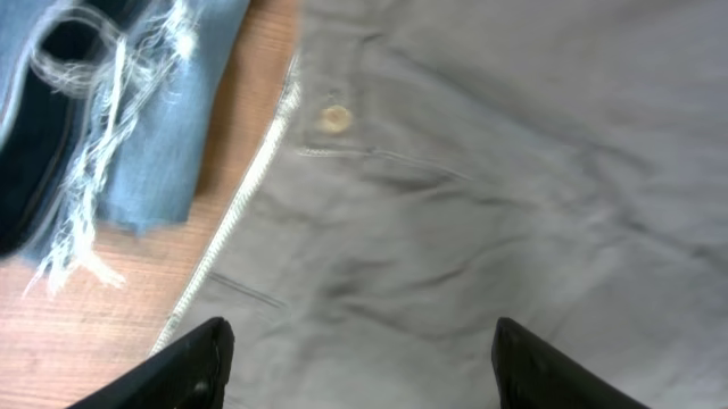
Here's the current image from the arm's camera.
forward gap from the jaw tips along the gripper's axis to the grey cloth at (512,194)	158 millimeters
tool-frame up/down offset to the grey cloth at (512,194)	down: 32 millimeters
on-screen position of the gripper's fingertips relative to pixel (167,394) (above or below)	above
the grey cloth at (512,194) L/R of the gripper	right
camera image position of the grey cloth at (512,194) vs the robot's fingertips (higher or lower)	higher
